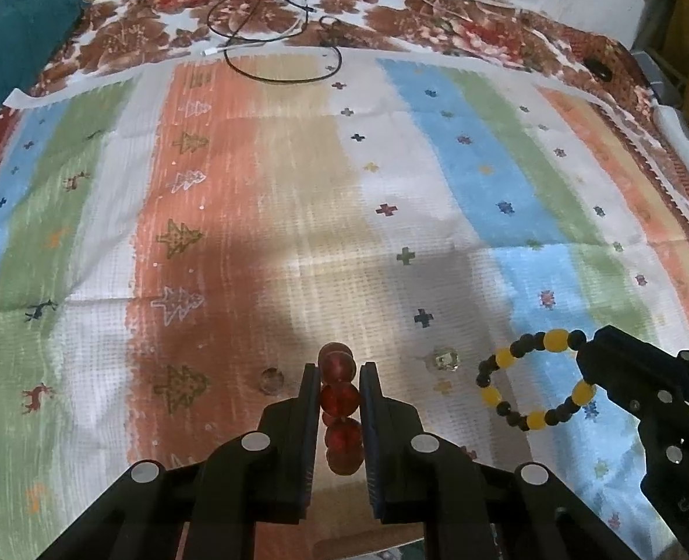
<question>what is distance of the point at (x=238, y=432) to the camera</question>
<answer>The point at (x=238, y=432) sits about 8.6 in away.</answer>
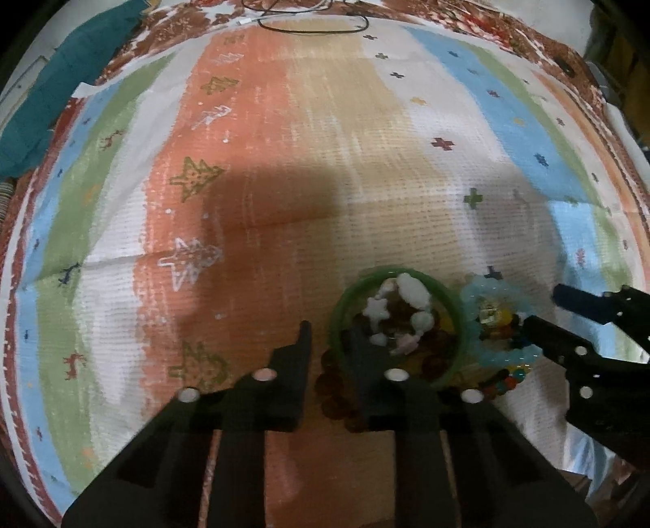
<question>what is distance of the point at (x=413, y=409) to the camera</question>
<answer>The point at (x=413, y=409) sits about 2.4 in away.</answer>
